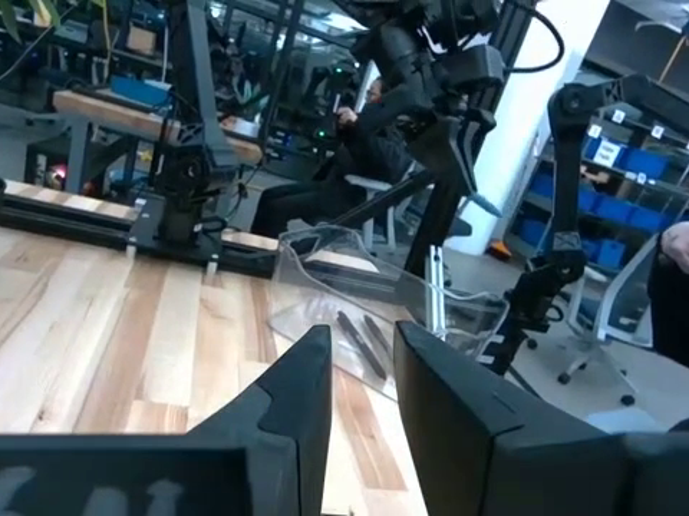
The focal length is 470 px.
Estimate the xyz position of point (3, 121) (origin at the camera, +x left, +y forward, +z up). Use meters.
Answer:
(3.063, 3.975, 1.233)

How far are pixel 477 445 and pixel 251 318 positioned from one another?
510 millimetres

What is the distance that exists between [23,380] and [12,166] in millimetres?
3369

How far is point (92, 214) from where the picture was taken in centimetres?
64.4

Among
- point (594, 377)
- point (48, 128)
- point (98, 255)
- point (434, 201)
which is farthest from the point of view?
point (48, 128)

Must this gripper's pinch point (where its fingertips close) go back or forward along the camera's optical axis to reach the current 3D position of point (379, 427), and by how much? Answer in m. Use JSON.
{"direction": "forward", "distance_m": 0.326}

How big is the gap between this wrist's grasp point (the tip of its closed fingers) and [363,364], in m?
0.42

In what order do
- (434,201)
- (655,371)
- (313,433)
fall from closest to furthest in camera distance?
(313,433)
(434,201)
(655,371)

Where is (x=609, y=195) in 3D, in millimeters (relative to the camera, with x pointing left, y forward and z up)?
(-2387, 4323, 563)

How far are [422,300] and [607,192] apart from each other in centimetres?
432.5

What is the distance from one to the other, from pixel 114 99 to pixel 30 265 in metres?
1.56

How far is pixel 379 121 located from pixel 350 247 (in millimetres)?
261

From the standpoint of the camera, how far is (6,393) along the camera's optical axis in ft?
1.06

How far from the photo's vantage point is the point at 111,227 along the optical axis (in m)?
0.64

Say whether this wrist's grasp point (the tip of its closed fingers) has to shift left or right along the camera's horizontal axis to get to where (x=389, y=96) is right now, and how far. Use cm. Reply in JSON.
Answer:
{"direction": "right", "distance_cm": 3.7}

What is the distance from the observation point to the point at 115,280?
1.748 feet

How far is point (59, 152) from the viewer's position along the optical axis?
2.22m

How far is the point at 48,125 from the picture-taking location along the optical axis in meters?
4.13

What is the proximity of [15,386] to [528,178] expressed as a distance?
4622mm

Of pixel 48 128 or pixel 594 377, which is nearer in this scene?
pixel 594 377

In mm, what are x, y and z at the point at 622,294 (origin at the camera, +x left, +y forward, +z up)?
(-1703, 2939, -226)

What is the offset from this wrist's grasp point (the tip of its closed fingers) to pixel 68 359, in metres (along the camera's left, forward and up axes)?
(0.240, 0.271, -0.066)

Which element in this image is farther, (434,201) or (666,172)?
(666,172)

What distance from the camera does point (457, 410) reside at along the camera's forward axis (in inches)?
2.73

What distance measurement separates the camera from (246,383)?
0.43 metres

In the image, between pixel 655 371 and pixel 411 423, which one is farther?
pixel 655 371

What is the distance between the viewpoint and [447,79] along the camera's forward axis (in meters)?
0.48
